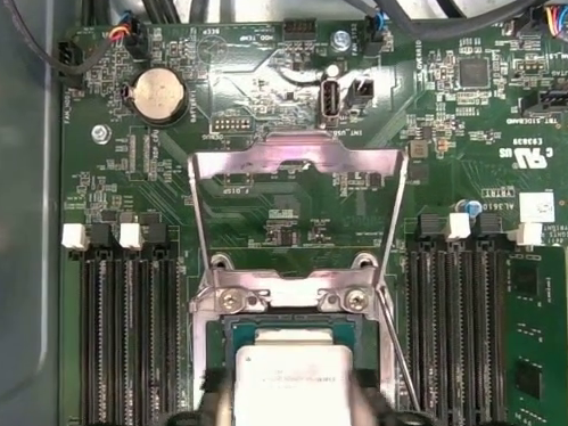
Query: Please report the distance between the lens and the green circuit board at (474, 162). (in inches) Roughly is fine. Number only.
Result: 7
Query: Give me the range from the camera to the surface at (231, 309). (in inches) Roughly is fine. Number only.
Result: 7
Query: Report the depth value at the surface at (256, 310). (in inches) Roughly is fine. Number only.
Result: 7
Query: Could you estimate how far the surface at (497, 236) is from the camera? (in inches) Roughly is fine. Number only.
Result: 7
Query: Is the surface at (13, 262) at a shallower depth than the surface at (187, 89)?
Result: Yes
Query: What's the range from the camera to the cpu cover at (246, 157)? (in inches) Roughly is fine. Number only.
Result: 7
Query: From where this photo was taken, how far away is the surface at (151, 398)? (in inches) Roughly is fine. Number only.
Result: 7
